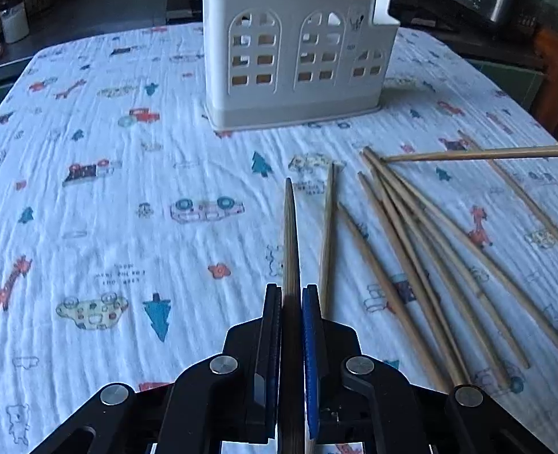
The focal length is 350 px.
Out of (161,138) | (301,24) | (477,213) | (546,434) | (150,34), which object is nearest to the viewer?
(546,434)

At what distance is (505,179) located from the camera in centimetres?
32.3

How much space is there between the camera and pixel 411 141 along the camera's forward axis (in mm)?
350

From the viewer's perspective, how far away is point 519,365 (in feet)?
0.635

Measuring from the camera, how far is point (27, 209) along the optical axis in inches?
9.93

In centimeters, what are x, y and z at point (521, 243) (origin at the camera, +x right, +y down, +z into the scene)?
(22.1, 1.8, 26.9)

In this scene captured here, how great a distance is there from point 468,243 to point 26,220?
370 mm

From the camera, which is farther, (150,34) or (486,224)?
(150,34)

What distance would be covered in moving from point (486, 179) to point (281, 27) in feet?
0.830

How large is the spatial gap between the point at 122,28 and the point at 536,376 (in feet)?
2.606

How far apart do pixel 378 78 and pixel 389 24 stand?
64 millimetres

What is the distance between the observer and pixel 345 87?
1.109 ft

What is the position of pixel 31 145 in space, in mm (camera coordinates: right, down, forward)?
(-268, -83, 305)

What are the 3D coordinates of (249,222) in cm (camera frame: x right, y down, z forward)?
(-2.2, -0.3, 26.4)

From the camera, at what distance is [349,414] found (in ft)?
0.214

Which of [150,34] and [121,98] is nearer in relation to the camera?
[121,98]

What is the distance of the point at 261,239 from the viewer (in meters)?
0.255

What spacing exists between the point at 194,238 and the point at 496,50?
969mm

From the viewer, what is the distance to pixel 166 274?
0.229m

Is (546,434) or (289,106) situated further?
(289,106)

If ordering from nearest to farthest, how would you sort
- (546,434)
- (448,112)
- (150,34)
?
(546,434) → (448,112) → (150,34)

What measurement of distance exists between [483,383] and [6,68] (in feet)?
2.768

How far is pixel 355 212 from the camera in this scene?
0.277 metres
